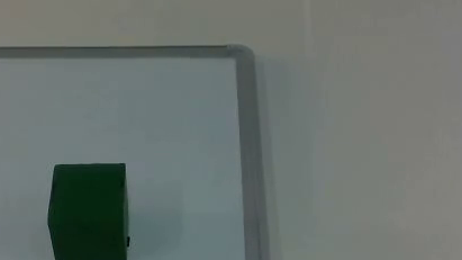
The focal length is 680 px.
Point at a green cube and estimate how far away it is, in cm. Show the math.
Location: (88, 220)
Edges: (48, 215), (127, 213)
Span in pixels = √((127 − 48)² + (215 − 213)²) = 79 px
Real span ≈ 5.1 cm
Depth = focal length × real span ÷ span in pixels = 680 × 5.1 ÷ 79 = 43.9 cm
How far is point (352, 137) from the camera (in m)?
0.551
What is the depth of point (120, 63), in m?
0.622
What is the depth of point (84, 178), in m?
0.457
